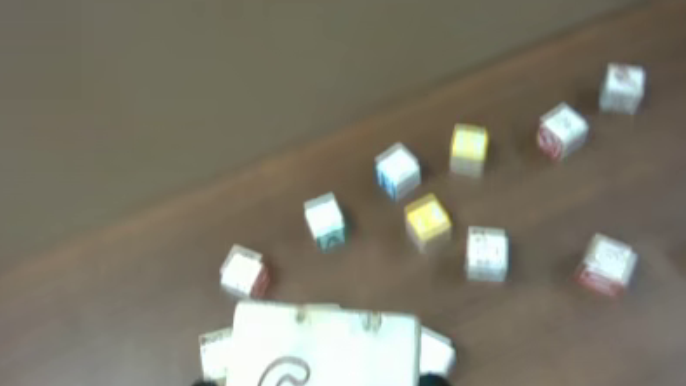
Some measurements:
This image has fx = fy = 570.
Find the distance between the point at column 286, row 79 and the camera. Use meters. roughly 0.513 m
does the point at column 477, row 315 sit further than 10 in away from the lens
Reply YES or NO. YES
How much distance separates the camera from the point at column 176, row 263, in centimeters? roughly 53.8 cm
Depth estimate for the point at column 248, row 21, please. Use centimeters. roughly 44.7 cm
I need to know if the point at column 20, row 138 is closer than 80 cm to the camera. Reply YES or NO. YES
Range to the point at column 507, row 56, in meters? roughly 0.608 m
